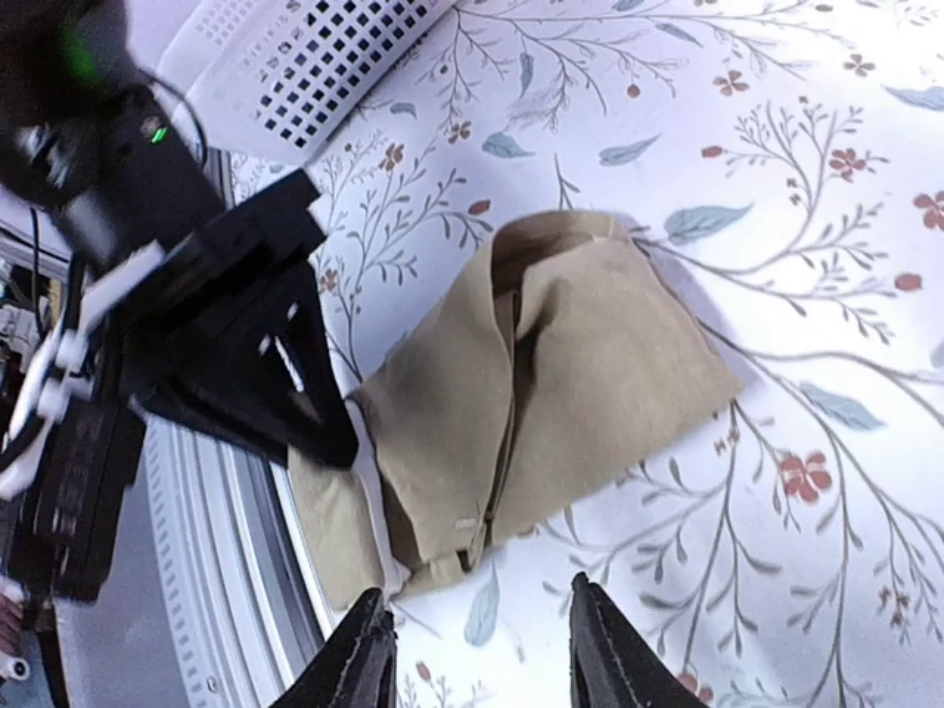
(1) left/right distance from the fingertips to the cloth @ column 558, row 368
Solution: right 1.0in
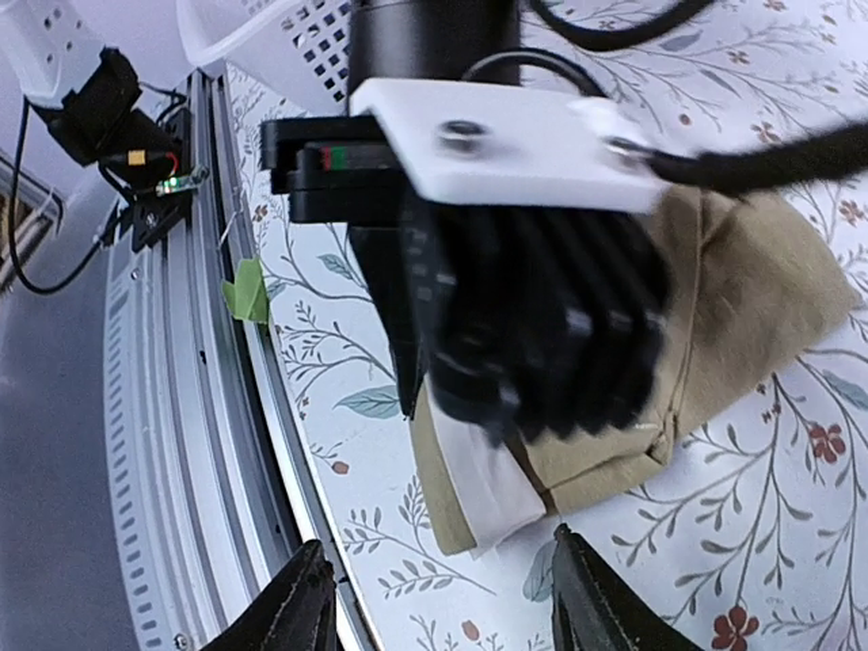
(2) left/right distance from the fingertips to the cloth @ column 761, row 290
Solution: right 4.7in
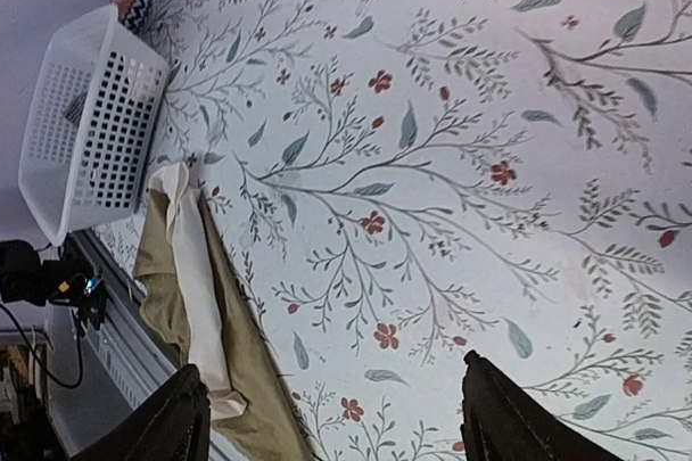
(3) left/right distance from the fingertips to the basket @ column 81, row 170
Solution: left 9.8in
